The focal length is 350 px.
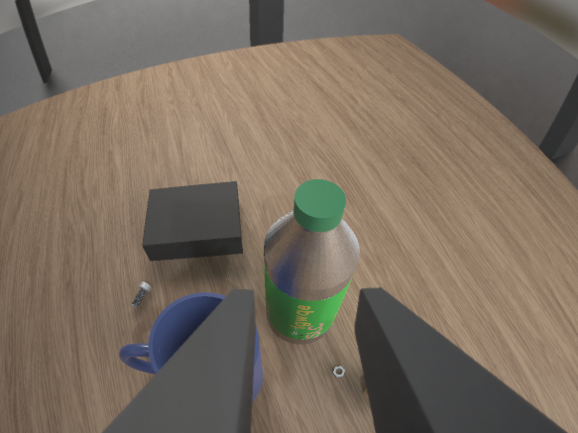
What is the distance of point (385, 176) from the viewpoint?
45.3 cm

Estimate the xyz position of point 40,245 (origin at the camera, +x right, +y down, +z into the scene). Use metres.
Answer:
(-0.312, 0.037, 0.359)

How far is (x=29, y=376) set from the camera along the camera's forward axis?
260 millimetres

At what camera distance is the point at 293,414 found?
0.269 meters

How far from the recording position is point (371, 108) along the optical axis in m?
0.555

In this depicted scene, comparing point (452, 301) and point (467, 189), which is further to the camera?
point (467, 189)

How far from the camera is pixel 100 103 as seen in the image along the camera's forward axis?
55.1 cm

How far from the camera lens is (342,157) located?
0.473 meters

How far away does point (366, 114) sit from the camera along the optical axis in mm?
542

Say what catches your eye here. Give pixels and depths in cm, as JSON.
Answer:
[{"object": "box", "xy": [192, 222], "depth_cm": 35.4}, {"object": "bottle", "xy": [308, 264], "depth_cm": 21.3}, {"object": "nut", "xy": [342, 372], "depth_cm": 29.0}, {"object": "bolt", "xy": [141, 293], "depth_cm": 32.3}]

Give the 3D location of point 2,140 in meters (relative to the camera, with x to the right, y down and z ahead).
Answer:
(-0.540, -0.143, 0.490)

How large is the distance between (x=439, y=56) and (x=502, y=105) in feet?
2.084

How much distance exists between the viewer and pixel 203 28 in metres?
2.333

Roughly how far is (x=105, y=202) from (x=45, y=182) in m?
0.128

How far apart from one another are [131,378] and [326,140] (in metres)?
0.395

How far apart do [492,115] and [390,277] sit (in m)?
0.447
